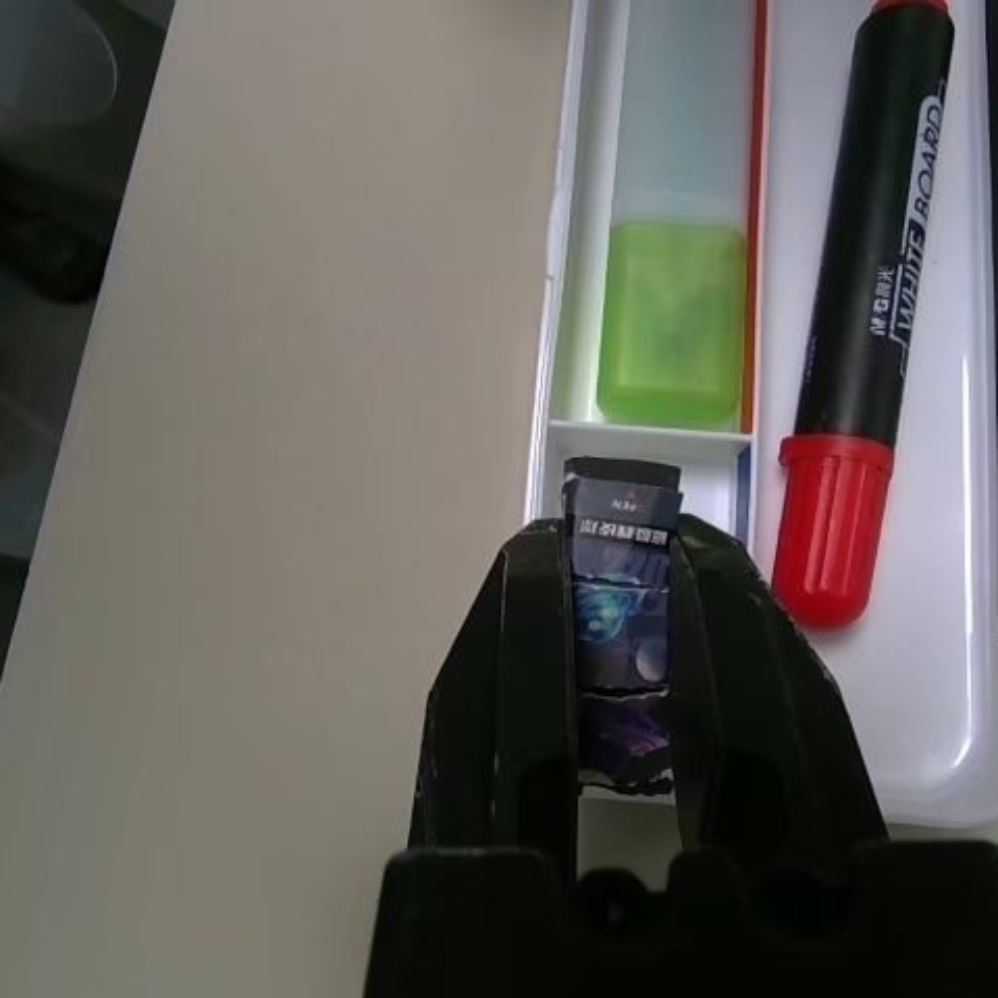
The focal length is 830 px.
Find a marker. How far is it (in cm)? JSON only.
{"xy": [836, 456], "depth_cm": 13.6}
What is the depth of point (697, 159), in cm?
15.4
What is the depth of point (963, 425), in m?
0.146
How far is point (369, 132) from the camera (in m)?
0.169
